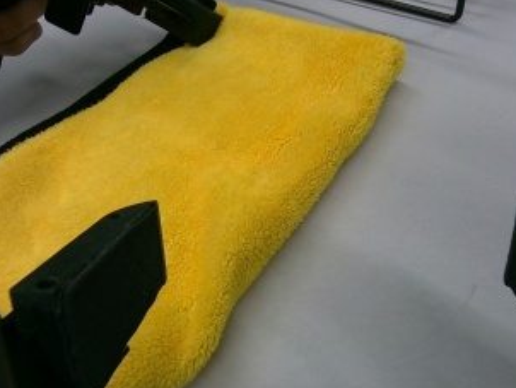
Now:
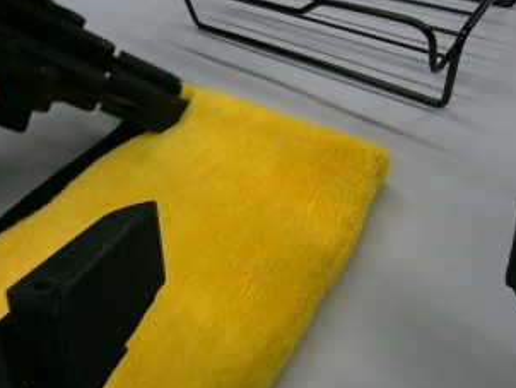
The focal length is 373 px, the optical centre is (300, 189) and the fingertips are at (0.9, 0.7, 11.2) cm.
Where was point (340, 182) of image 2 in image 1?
[361, 68]
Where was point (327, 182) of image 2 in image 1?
[349, 70]
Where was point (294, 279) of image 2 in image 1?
[320, 138]
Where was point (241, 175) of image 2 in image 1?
[273, 70]
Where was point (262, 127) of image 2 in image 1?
[291, 32]
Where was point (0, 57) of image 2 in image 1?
out of view
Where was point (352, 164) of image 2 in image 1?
[372, 54]
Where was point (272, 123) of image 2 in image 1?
[301, 29]
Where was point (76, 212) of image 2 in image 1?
[127, 105]
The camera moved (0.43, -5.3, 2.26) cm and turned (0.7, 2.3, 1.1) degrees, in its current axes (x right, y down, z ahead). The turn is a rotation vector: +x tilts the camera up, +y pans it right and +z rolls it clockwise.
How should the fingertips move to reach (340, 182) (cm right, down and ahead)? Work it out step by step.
Match in image 1: (361, 68)
Lens distortion: small
Without the rotation = (361, 68) rotated by (-0.7, -2.3, -1.1) degrees = (343, 73)
Parallax in y = 73 − 182 = -109 px
Pixels from centre = 73 − 189 = -116 px
Depth = (focal length × move down − pixels from centre × move ahead) ÷ parallax = (373 × (-5.3) − (-116) × 2.26) ÷ (-109) = (-1976.9 − (-262.16)) ÷ (-109) = -1714.74 ÷ (-109) = 15.7 cm
Right of the camera = (x − centre x) × depth ÷ focal length = (340 − 300) × 15.7 ÷ 373 = 1.7 cm
Down from the camera = (y − centre y) × depth ÷ focal length = (182 − 189) × 15.7 ÷ 373 = -0.3 cm
Offset = (right, down, depth) − fingertips = (1.7, -0.3, 15.7) − (0.9, 0.7, 11.2) = (0.8, -1.0, 4.5) cm
Between the fingers? no
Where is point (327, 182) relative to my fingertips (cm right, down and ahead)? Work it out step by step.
Match in image 1: (349, 70)
Lens distortion: small
Without the rotation = (349, 70) rotated by (-0.7, -2.3, -1.1) degrees = (331, 75)
Parallax in y = 75 − 182 = -107 px
Pixels from centre = 75 − 189 = -114 px
Depth = (focal length × move down − pixels from centre × move ahead) ÷ parallax = (373 × (-5.3) − (-114) × 2.26) ÷ (-107) = (-1976.9 − (-257.64)) ÷ (-107) = -1719.26 ÷ (-107) = 16.1 cm
Right of the camera = (x − centre x) × depth ÷ focal length = (327 − 300) × 16.1 ÷ 373 = 1.2 cm
Down from the camera = (y − centre y) × depth ÷ focal length = (182 − 189) × 16.1 ÷ 373 = -0.3 cm
Offset = (right, down, depth) − fingertips = (1.2, -0.3, 16.1) − (0.9, 0.7, 11.2) = (0.3, -1.0, 4.9) cm
Between the fingers? no
